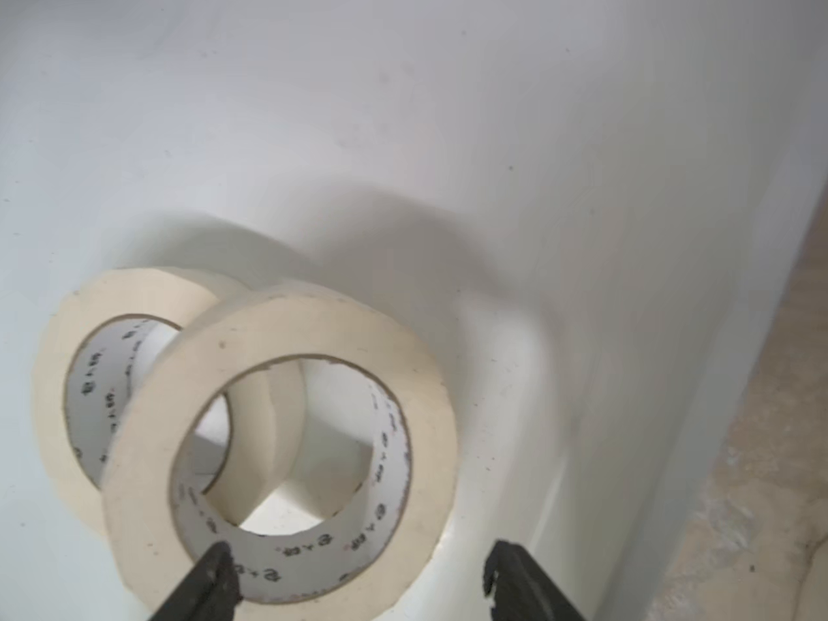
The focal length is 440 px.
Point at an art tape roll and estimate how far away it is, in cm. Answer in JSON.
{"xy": [322, 578], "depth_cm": 15.9}
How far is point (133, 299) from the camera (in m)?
0.18
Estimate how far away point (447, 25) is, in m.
0.18
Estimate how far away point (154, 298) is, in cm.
17.8
